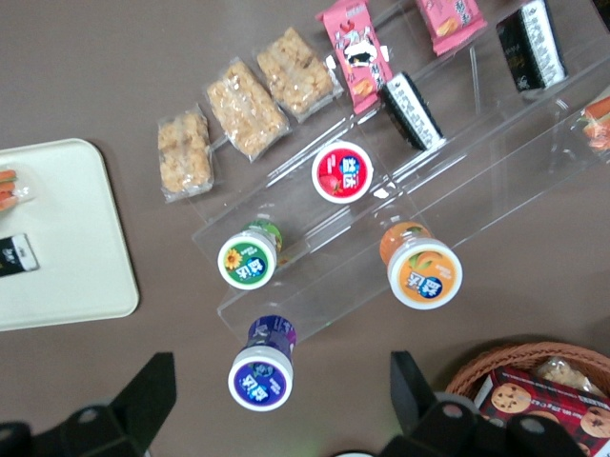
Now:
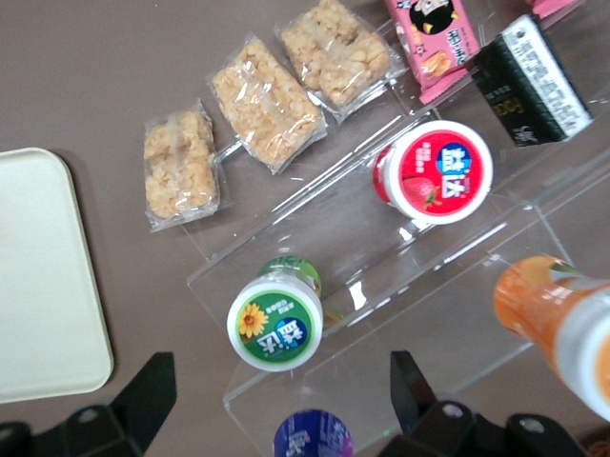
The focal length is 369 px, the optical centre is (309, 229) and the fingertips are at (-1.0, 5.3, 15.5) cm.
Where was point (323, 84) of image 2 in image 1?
[285, 98]
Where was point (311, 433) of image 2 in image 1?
[268, 325]
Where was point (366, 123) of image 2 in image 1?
[320, 123]
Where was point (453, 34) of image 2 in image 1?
[374, 67]
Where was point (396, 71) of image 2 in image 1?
[337, 90]
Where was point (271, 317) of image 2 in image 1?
[244, 257]
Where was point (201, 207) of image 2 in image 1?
[200, 185]
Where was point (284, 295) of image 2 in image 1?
[251, 244]
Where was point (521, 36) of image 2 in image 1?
[398, 86]
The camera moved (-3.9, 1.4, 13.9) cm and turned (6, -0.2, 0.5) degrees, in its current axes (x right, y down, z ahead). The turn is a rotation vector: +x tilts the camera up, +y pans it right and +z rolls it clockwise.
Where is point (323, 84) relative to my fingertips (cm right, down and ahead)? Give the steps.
In image 1: (285, 98)
Lens distortion: small
Corrected for the turn = (285, 98) rotated by (-6, 0.2, -0.5) degrees = (286, 140)
Shift in y = 140 − 84 = 56 px
Pixels from centre = 140 − 229 = -89 px
Depth = (focal length × move down − pixels from centre × move ahead) ÷ shift = (369 × 1.4 − (-89) × 13.9) ÷ 56 = (516.6 − (-1237.1)) ÷ 56 = 1753.7 ÷ 56 = 31.3 cm
Right of the camera = (x − centre x) × depth ÷ focal length = (323 − 309) × 31.3 ÷ 369 = 1.2 cm
Down from the camera = (y − centre y) × depth ÷ focal length = (84 − 229) × 31.3 ÷ 369 = -12.3 cm
From the fingertips = (right, down, depth) − fingertips = (1.2, -12.3, 31.3) − (-1.0, 5.3, 15.5) = (2.2, -17.6, 15.8) cm
If I closed now, would that point be between the fingertips? no
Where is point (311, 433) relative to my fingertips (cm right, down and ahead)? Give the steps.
In image 1: (268, 325)
Lens distortion: small
Corrected for the turn = (268, 325) rotated by (-6, 0.2, -0.5) degrees = (269, 368)
Shift in y = 368 − 433 = -65 px
Pixels from centre = 368 − 229 = 139 px
Depth = (focal length × move down − pixels from centre × move ahead) ÷ shift = (369 × 1.4 − 139 × 13.9) ÷ (-65) = (516.6 − 1932.1) ÷ (-65) = -1415.5 ÷ (-65) = 21.8 cm
Right of the camera ≈ 0.1 cm
Down from the camera ≈ 12.3 cm
From the fingertips = (right, down, depth) − fingertips = (0.1, 12.3, 21.8) − (-1.0, 5.3, 15.5) = (1.1, 7.0, 6.3) cm
If I closed now, would that point be between the fingertips? no
